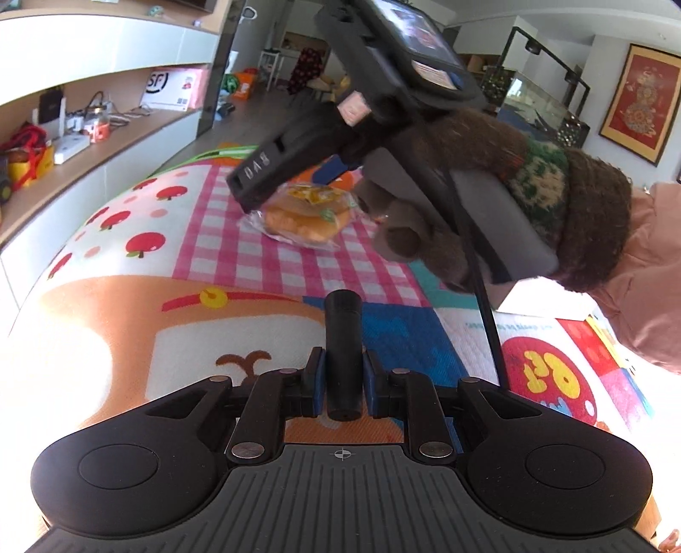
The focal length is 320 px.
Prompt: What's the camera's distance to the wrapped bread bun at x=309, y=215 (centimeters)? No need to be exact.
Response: 23 centimeters

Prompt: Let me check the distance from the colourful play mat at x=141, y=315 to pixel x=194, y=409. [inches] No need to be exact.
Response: 4 inches

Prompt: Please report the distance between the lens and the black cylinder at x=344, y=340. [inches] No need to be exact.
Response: 6 inches

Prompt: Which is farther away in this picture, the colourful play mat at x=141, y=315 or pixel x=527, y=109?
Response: Pixel x=527, y=109

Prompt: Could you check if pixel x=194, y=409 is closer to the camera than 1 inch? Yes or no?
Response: No

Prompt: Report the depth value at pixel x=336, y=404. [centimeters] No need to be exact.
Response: 12 centimeters

